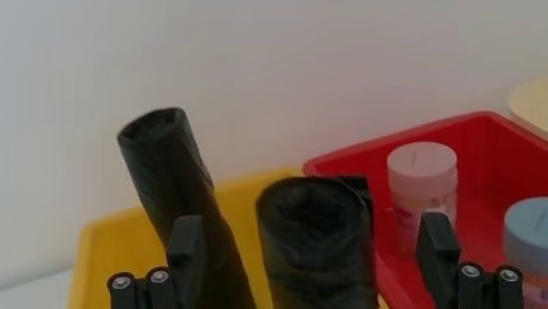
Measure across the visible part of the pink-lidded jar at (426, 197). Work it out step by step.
Real size: about 4.8 cm
Edges: (392, 200), (455, 196)
Size in the image = sqrt((455 - 392)^2 + (200 - 196)^2) = 63 px
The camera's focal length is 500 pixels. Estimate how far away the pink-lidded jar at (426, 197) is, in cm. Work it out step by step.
Distance = focal length * real size / size in the image = 500 * 4.8 / 63 = 38.1 cm
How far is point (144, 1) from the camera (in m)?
0.383
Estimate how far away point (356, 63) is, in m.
0.468
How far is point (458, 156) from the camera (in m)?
0.484
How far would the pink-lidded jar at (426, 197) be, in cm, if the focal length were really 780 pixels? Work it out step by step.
Distance = focal length * real size / size in the image = 780 * 4.8 / 63 = 59.4 cm
